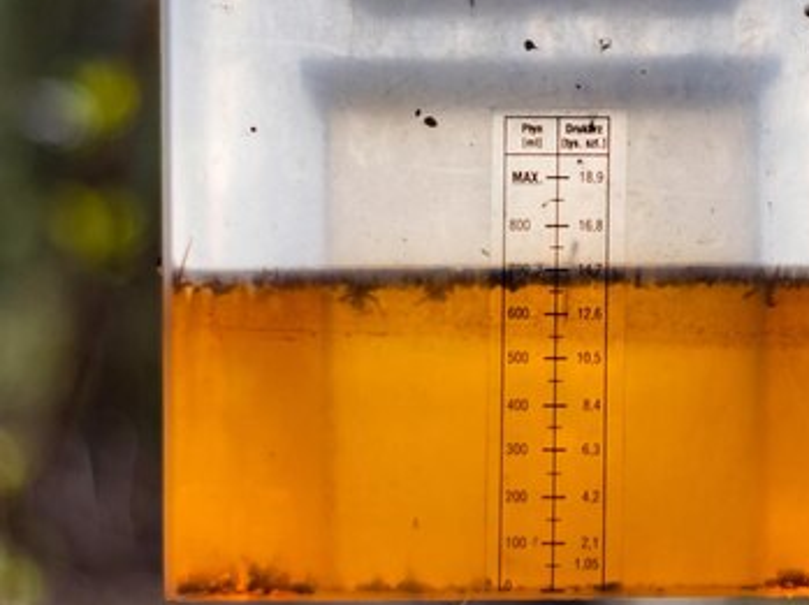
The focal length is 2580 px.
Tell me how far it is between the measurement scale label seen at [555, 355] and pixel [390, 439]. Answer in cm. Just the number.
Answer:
3
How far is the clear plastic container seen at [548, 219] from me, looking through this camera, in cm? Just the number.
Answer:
44
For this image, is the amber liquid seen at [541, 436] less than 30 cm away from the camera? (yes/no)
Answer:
No.
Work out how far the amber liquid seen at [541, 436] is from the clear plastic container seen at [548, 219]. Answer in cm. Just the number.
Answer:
4
